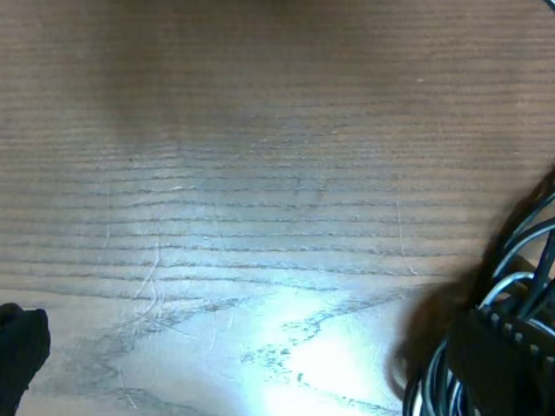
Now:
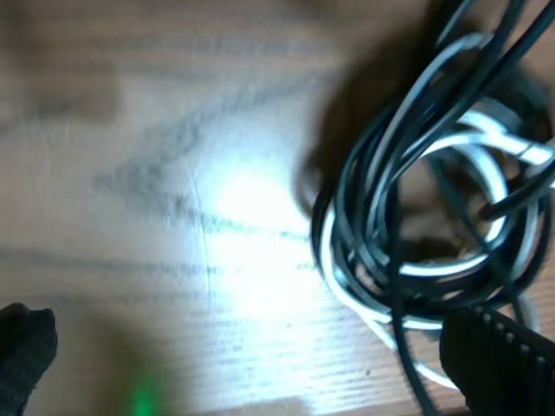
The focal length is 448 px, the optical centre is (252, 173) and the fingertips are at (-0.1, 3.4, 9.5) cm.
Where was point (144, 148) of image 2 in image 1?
[280, 336]
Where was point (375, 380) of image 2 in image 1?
out of view
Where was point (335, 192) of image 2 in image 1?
[424, 383]
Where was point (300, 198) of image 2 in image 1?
[390, 380]
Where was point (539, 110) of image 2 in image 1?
out of view
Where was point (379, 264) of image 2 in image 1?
out of view
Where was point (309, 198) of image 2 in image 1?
[399, 381]
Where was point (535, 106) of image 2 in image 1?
out of view
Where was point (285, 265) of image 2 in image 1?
out of view
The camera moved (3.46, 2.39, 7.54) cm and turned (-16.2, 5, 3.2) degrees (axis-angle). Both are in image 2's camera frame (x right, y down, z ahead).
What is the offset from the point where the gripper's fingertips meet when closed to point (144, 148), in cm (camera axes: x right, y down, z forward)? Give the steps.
In image 1: (280, 336)
Lens distortion: small
Without the rotation = (280, 336) rotated by (16.2, -5, -3.2) degrees = (245, 202)
Shift in x = 245 − 144 = 101 px
Pixels from centre = 245 − 252 = -7 px
Depth = (focal length × move right − pixels from centre × move ahead) ÷ shift = (448 × 3.46 − (-7) × 7.54) ÷ 101 = (1550.08 − (-52.78)) ÷ 101 = 1602.86 ÷ 101 = 15.9 cm
Right of the camera = (x − centre x) × depth ÷ focal length = (144 − 252) × 15.9 ÷ 448 = -3.8 cm
Down from the camera = (y − centre y) × depth ÷ focal length = (148 − 173) × 15.9 ÷ 448 = -0.9 cm
Offset = (right, down, depth) − fingertips = (-3.8, -0.9, 15.9) − (-0.1, 3.4, 9.5) = (-3.7, -4.3, 6.4) cm
If I closed now, would that point be between the fingertips? no
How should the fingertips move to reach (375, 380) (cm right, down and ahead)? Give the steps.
In image 1: out of view, so can't triangulate
Depth by eye ≈ 22.9 cm
Right of the camera ≈ 6.4 cm
Down from the camera ≈ 10.7 cm
Offset = (right, down, depth) − fingertips = (6.4, 10.7, 22.9) − (-0.1, 3.4, 9.5) = (6.5, 7.3, 13.4) cm
If I closed now, would that point be between the fingertips? no
